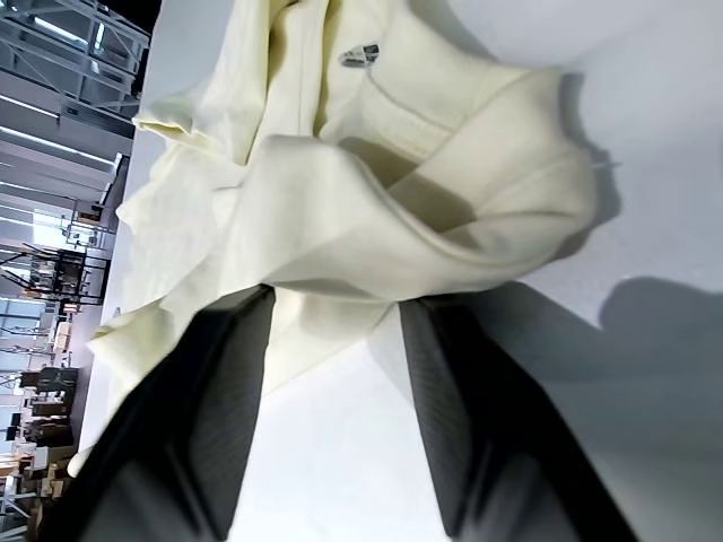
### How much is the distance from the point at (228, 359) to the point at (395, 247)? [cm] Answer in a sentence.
That's roughly 4.3 cm.

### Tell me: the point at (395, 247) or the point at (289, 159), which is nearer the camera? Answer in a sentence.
Pretty sure it's the point at (395, 247).

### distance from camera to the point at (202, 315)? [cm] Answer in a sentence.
I'd estimate 7.4 cm.

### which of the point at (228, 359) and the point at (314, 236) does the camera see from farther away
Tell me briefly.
Looks like the point at (314, 236).

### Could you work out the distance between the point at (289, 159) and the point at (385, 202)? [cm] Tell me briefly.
4.4 cm

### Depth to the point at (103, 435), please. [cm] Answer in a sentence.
The point at (103, 435) sits about 5.7 cm away.

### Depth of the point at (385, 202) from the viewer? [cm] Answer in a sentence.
The depth is 8.0 cm.

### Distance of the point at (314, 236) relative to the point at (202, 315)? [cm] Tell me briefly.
Close to 3.8 cm.

